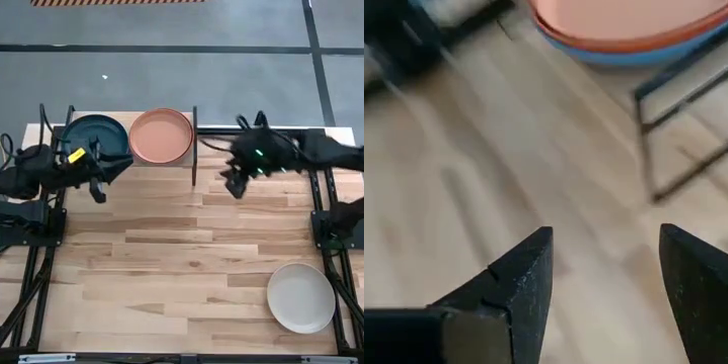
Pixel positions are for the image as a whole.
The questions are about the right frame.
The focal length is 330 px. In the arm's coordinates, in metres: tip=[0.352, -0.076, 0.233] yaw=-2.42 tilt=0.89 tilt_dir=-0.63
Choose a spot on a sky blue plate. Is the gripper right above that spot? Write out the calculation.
Sky blue plate: at (651, 53)
Going straight down, the gripper lands at: (651, 322)
Error right in the picture ≈ 0.026 m
Error up in the picture ≈ 0.149 m
Picture right, in the arm's axes = (cos(yaw), sin(yaw)) = (cos(-2.42), sin(-2.42)) = (-0.751, -0.661)
Picture up, in the arm's axes = (-sin(yaw), cos(yaw)) = (0.661, -0.751)
Move = error right * picture right + error up * picture up = 0.026 * (-0.751, -0.661) + 0.149 * (0.661, -0.751) = (0.079, -0.129) m
Target = tip + move = (0.352, -0.076) + (0.079, -0.129) = (0.431, -0.205) m
Length of the move = sqrt(0.079^2 + (-0.129)^2) = 0.151 m
Lined up (within 0.02 m)? 0.151 >= 0.02, so no
